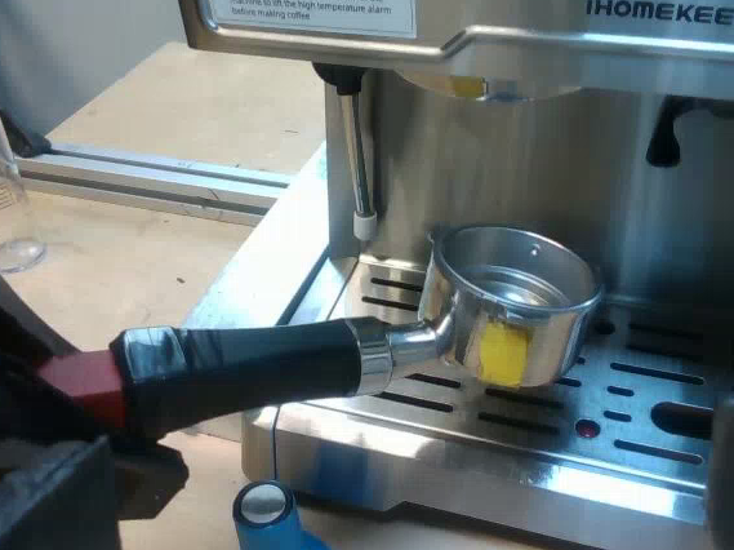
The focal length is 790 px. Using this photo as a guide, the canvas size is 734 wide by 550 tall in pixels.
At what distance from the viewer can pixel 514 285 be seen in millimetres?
296

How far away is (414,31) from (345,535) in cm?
24.2

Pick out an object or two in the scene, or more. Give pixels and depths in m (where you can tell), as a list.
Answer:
- slotted drip tray [643, 404]: 0.359 m
- steam wand [355, 141]: 0.400 m
- espresso machine [643, 165]

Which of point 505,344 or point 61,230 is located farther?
point 61,230

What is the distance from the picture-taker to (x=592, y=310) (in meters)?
0.266

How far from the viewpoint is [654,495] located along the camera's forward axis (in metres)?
0.325

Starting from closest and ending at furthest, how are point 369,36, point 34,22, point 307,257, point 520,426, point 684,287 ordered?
point 369,36 < point 520,426 < point 684,287 < point 307,257 < point 34,22

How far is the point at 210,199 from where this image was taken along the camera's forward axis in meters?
0.586

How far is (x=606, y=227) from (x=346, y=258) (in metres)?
0.149

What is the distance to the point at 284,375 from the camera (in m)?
0.243

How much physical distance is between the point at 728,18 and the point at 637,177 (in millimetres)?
164

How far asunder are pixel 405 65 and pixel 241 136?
457 millimetres

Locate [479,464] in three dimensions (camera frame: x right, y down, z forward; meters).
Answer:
(0.049, 0.083, 0.343)

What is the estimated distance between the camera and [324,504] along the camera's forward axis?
39.3 centimetres

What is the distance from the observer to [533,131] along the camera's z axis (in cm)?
37.5

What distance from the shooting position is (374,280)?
0.439m

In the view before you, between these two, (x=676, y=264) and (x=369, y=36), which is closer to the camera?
(x=369, y=36)

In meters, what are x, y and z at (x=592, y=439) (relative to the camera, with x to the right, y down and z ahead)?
(0.100, 0.073, 0.346)
